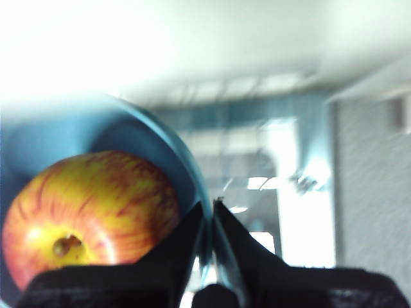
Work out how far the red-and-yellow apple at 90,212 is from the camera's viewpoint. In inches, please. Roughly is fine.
It's roughly 4 in from the lens.
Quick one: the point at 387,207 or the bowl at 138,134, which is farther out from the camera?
The point at 387,207, I'd say.
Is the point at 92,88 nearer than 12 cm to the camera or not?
No.
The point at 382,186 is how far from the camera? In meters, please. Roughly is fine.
Approximately 0.22 m.
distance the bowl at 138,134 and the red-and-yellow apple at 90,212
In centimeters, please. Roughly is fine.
About 4 cm apart.
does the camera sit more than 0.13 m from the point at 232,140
Yes.
